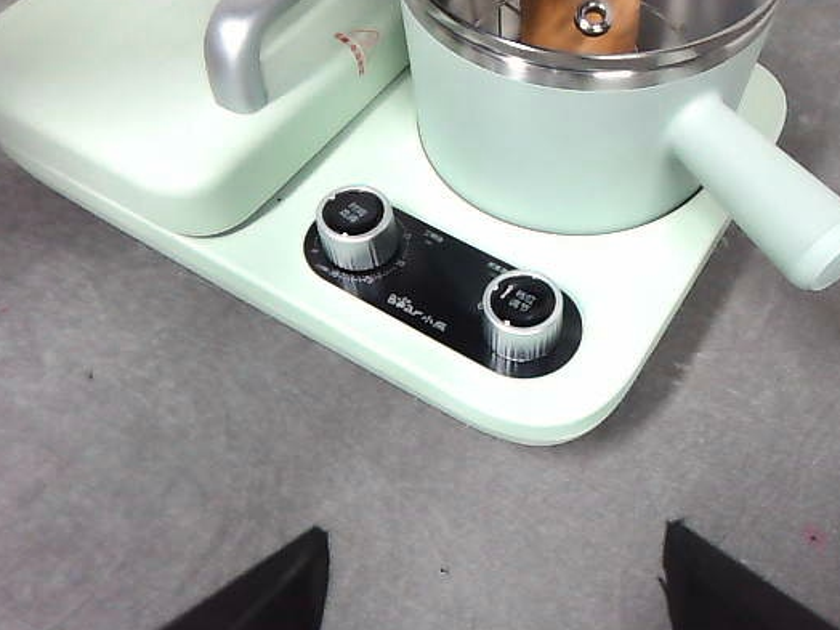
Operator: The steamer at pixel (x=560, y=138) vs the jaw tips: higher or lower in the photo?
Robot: Higher.
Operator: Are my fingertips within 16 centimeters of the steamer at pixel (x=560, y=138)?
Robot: Nope.
